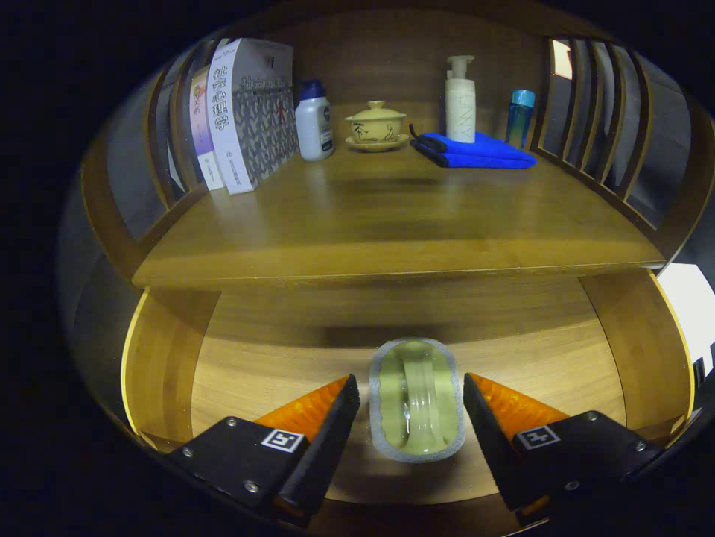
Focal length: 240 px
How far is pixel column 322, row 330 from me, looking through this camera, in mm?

Estimated at 239 mm.

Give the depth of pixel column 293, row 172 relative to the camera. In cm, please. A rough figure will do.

Depth: 26 cm.

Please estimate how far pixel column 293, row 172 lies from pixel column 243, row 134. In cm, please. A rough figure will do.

That's roughly 9 cm.

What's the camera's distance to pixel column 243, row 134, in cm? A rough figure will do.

I'd say 20 cm.

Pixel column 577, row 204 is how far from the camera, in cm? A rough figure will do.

Pixel column 577, row 204 sits about 17 cm away.

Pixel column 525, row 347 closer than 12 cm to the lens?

no

